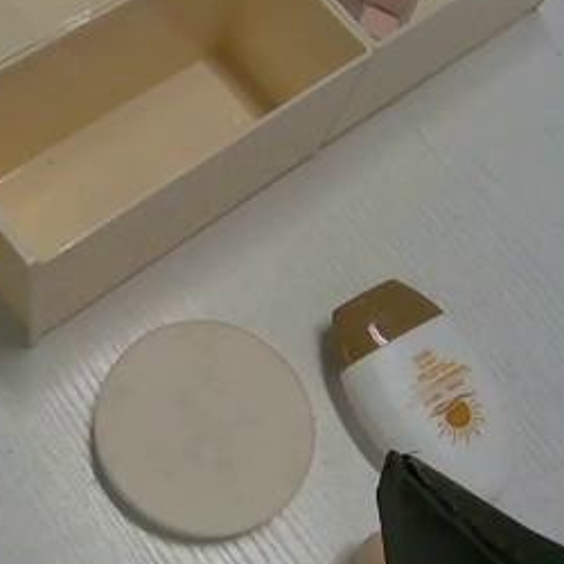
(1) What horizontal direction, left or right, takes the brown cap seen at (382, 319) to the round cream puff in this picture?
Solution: Left
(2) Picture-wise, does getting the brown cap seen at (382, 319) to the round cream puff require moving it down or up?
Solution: Down
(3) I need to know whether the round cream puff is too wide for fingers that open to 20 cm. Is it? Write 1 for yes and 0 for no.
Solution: 0
